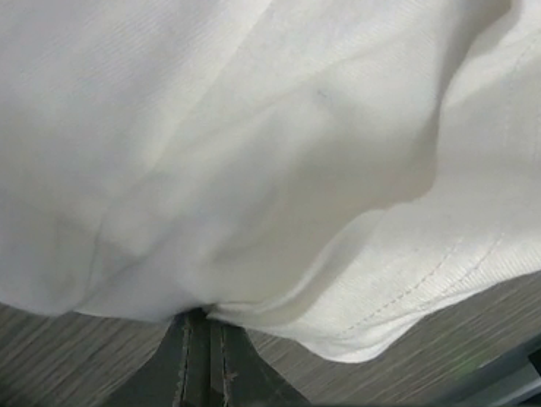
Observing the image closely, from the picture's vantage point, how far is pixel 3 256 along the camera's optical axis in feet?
0.377

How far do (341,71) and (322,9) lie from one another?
0.014 meters

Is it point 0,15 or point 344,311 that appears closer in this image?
point 0,15

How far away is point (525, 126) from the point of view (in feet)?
0.388

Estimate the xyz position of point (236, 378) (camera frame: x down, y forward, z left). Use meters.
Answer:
(0.028, 0.092, 0.006)

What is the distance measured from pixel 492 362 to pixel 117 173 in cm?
19.1

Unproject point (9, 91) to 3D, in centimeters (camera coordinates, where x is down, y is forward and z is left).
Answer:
(-2.0, 10.0, 4.7)

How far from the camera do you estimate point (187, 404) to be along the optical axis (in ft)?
0.262

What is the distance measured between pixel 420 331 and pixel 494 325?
0.030 metres

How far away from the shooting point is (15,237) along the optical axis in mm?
115

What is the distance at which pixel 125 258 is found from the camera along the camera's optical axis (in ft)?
0.424

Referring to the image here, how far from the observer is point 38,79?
0.330 ft

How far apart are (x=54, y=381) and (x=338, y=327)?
0.314 ft

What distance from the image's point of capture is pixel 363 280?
0.118 m

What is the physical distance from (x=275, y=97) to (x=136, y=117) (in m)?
0.028

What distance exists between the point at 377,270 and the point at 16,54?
78mm

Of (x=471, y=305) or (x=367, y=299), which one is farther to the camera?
(x=471, y=305)

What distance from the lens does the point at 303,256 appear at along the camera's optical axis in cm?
13.1

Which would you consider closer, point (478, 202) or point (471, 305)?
point (478, 202)

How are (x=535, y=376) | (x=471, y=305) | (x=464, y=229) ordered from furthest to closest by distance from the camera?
(x=535, y=376)
(x=471, y=305)
(x=464, y=229)

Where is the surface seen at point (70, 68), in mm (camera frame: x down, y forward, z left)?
(-24, 101, 35)

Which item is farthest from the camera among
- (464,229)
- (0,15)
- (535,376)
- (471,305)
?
(535,376)

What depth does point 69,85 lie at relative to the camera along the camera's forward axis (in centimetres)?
10.2
